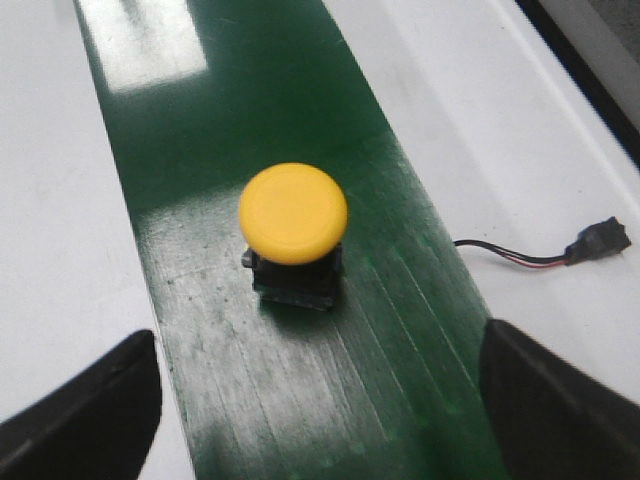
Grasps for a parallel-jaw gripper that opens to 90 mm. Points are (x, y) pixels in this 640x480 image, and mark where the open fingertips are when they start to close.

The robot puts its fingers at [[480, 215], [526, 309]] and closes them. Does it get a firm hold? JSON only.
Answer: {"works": true}

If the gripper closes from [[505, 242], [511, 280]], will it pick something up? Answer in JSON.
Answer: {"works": true}

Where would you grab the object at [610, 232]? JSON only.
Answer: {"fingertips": [[513, 282], [528, 242]]}

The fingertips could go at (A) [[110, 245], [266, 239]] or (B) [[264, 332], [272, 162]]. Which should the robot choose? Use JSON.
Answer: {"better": "B", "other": "finger_hits_object"}

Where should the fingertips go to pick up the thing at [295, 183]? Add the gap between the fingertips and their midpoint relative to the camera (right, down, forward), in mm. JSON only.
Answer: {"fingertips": [[216, 247], [369, 235]], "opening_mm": 59, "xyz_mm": [-9, 5, 190]}

